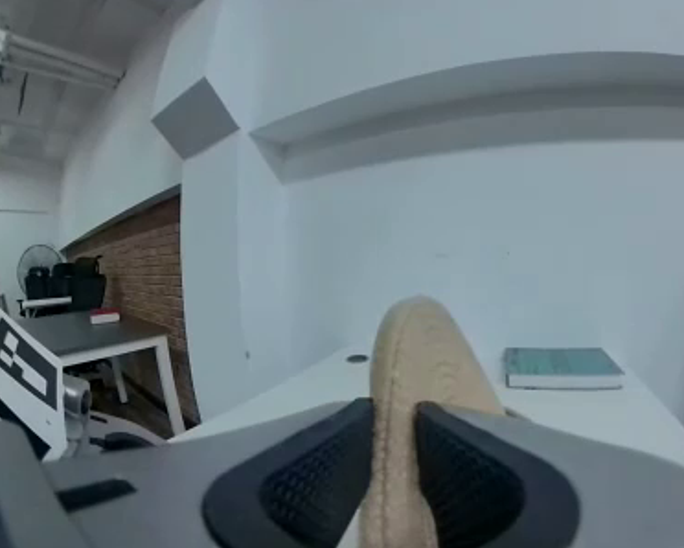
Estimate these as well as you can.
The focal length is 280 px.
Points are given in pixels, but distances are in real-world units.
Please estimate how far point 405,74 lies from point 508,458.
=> approximately 756 millimetres
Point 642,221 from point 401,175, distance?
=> approximately 657 millimetres
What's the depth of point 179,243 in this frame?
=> approximately 1520 millimetres
